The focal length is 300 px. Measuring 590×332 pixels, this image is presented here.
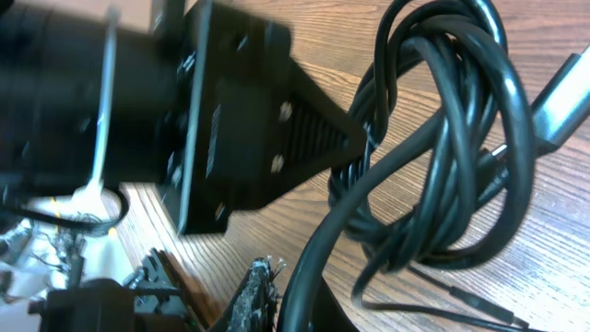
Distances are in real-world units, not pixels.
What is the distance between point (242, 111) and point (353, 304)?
0.261m

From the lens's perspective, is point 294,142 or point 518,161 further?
point 294,142

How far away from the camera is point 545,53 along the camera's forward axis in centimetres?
29.4

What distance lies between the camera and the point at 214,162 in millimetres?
77

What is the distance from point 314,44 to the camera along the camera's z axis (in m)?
0.484

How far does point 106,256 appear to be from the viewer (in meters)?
0.522

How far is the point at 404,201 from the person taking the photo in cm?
30.1

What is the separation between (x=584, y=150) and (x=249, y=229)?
0.342 meters

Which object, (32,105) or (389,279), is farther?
(389,279)

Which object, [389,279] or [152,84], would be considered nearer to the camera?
[152,84]

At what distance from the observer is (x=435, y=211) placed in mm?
111

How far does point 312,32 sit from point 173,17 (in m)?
0.454

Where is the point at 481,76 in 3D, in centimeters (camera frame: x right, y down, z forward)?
(6.8, -3.2, 10.7)

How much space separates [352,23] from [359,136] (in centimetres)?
37.2

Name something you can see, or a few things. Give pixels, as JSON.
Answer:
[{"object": "cables", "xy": [461, 138]}]

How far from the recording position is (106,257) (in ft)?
1.707

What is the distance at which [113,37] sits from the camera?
0.283ft

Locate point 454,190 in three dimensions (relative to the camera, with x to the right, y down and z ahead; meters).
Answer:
(0.059, 0.009, 0.108)
